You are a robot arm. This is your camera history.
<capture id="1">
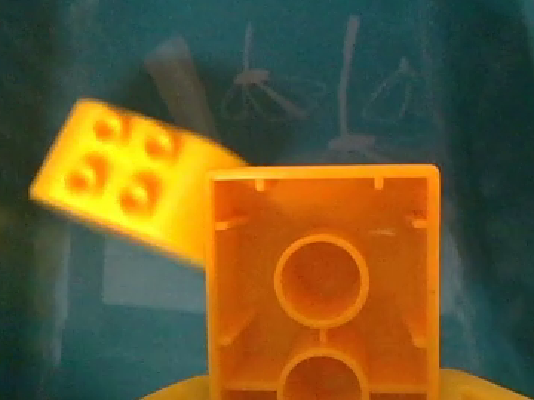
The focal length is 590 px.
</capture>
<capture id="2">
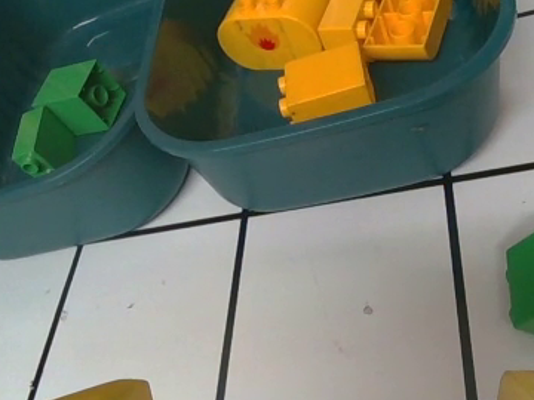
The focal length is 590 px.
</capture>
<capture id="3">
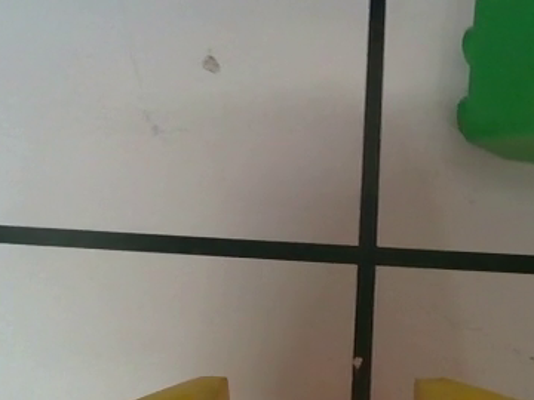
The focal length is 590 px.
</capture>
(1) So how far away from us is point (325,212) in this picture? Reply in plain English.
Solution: In camera coordinates, point (325,212) has a depth of 12.6 centimetres.
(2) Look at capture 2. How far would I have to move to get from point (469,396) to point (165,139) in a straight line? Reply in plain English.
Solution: Taking depth into account, point (469,396) and point (165,139) are 15.0 centimetres apart.
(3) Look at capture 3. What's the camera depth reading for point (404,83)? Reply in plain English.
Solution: Point (404,83) has a depth from the camera of 12.8 centimetres.
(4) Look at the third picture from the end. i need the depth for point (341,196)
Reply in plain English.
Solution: The range from the camera to point (341,196) is 7.9 centimetres.
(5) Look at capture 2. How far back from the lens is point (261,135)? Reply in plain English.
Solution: Along the camera's viewing axis, point (261,135) is 22.1 centimetres out.
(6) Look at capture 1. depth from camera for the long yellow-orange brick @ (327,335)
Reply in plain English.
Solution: The distance between the lens and the long yellow-orange brick @ (327,335) is 7.6 centimetres.
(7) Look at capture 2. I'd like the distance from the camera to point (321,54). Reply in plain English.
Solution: From where the picture was taken, point (321,54) is about 28.4 centimetres away.
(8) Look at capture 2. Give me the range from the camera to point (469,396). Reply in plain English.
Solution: Point (469,396) appears at a camera distance of 20.1 centimetres.
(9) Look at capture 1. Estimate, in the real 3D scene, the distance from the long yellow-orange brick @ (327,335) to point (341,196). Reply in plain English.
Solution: Measured point to point, the long yellow-orange brick @ (327,335) and point (341,196) are 1.8 centimetres apart.
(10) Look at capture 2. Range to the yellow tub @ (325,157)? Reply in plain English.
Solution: The camera is separated from the yellow tub @ (325,157) by 23.3 centimetres.
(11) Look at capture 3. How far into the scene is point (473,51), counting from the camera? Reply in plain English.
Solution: The range from the camera to point (473,51) is 11.5 centimetres.
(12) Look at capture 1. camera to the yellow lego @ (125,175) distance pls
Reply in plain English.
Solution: The image puts the yellow lego @ (125,175) at a depth of 16.4 centimetres.
